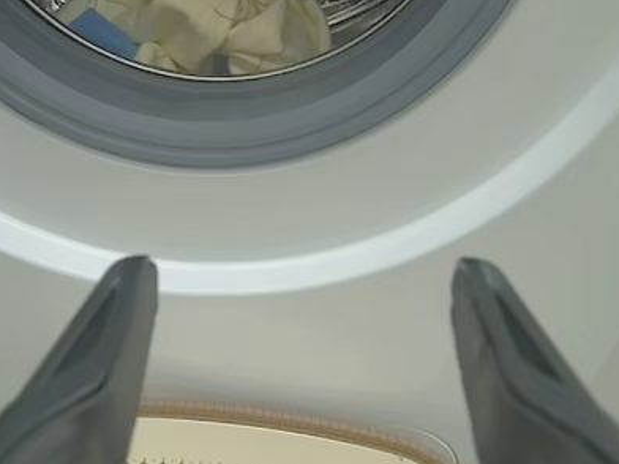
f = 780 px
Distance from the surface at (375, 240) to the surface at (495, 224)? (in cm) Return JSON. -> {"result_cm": 6.6}
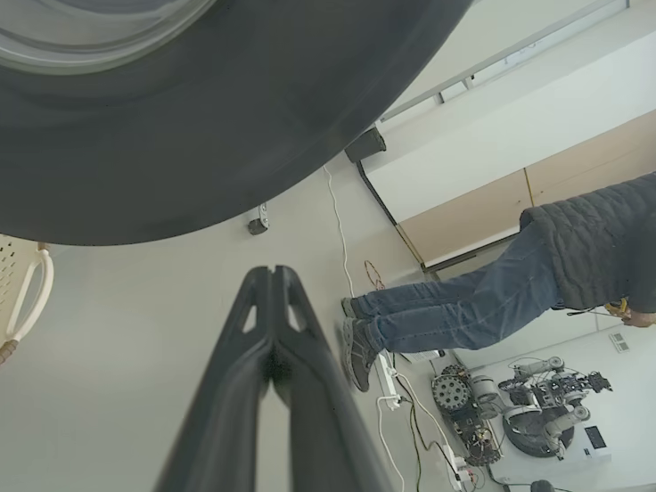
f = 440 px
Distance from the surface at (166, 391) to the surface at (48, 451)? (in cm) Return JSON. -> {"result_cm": 23.7}
